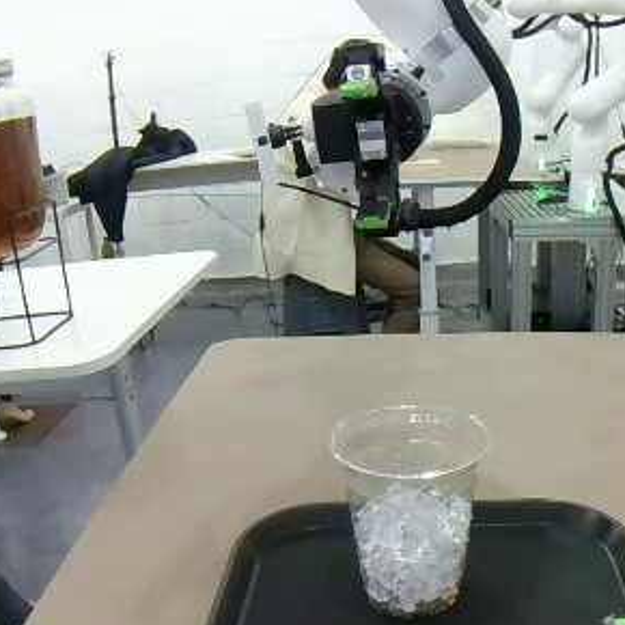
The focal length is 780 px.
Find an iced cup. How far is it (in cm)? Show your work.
Pixel: (417, 570)
Edges: (401, 406), (450, 607)
Apparent size = sqrt((450 - 401)^2 + (607 - 406)^2) = 207 px
Real size: about 12.5 cm
Distance from the camera = focal length * real size / apparent size = 780 * 12.5 / 207 = 47.1 cm
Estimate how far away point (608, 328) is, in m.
2.248
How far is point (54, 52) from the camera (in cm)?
357.1
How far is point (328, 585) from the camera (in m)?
0.493
